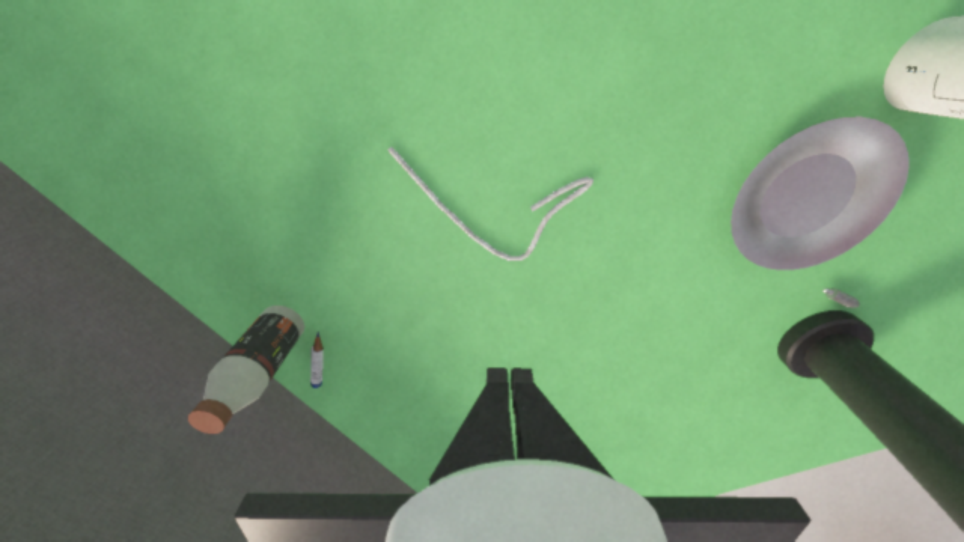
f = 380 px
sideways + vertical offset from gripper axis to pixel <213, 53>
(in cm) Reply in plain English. Centering the claw on pixel <213, 53> means moving it 23.2 cm left and 10.1 cm up.
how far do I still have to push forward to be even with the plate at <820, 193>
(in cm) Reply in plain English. The approach depth from the fingertips to the plate is about 24.4 cm.
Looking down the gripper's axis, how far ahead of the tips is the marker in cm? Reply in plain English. The approach depth from the fingertips to the marker is about 24.9 cm.
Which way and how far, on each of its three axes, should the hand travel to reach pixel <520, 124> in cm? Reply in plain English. In gripper coordinates, the offset from the fingertips to pixel <520, 124> is 2.3 cm right, 4.7 cm up and 25.4 cm forward.
